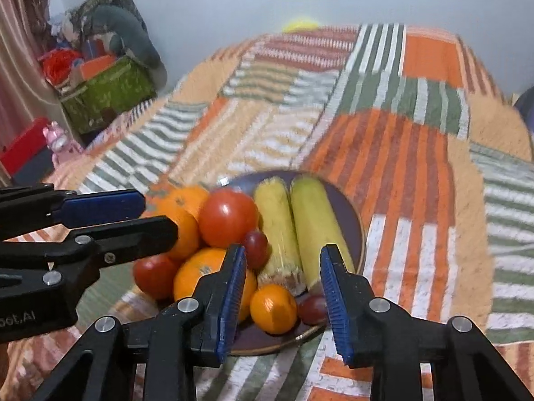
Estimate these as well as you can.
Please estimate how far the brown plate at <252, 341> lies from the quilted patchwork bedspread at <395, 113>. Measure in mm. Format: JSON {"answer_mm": 319}
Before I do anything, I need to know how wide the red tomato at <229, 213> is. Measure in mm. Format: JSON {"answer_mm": 48}
